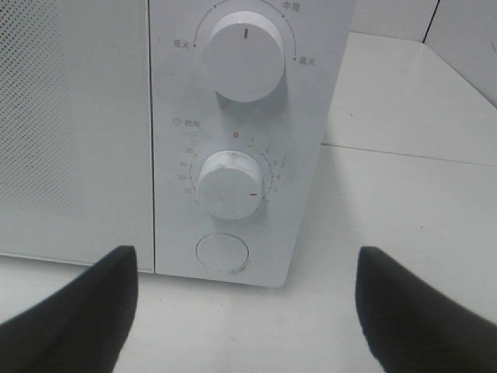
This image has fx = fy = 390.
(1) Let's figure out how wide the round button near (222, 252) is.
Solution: Maybe 35mm.
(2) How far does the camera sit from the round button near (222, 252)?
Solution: Approximately 262mm.
